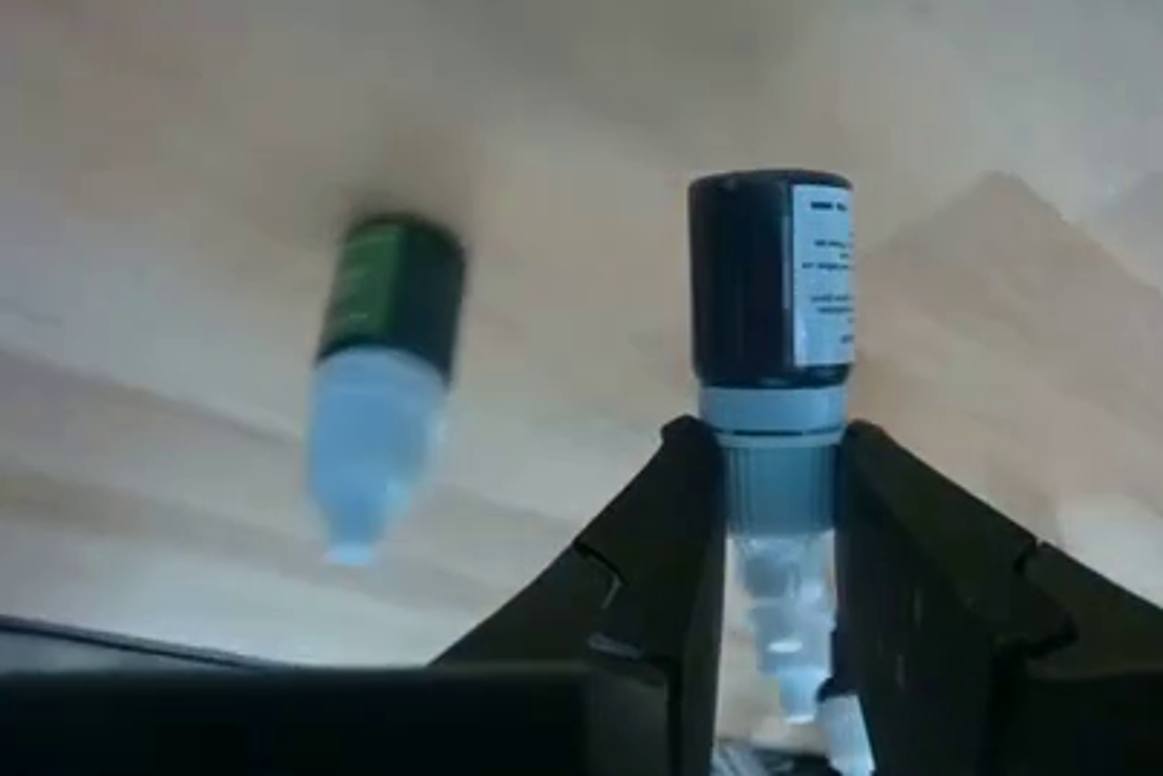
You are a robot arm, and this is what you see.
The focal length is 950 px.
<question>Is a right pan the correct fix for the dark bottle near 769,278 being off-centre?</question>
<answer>yes</answer>
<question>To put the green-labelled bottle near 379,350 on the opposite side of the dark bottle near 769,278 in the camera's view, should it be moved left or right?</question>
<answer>right</answer>
